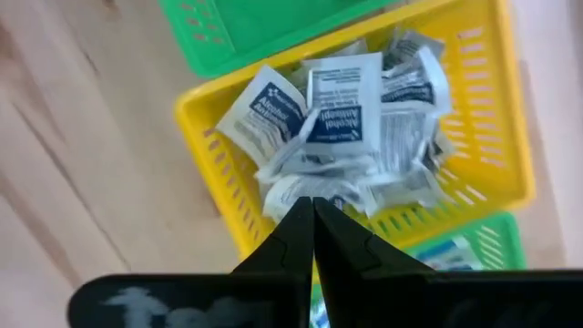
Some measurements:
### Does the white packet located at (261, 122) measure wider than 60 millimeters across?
nope

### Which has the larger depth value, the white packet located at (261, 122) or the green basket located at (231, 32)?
the green basket

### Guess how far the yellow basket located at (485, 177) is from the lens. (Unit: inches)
6.8 inches

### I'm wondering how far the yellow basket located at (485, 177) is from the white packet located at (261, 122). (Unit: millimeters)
135 millimeters

